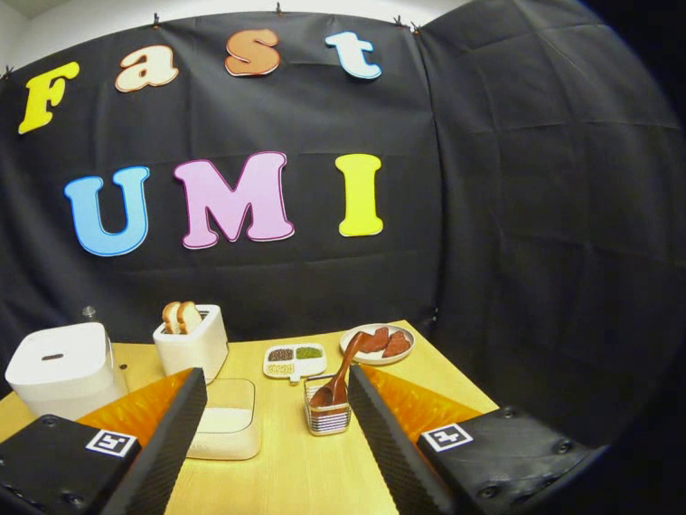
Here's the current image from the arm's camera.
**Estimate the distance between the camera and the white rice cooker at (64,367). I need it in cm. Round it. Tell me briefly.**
Somewhere near 30cm.

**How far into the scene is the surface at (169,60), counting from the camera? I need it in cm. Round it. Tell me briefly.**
Around 66cm.

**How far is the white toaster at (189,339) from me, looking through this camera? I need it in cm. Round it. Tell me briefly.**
Looks like 54cm.

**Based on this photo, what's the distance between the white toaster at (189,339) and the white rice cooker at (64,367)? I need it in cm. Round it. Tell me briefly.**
Around 28cm.

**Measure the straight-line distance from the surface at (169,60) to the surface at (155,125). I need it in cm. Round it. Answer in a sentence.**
The distance is about 32cm.

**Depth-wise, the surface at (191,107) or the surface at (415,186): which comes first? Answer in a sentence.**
The surface at (191,107) is closest.

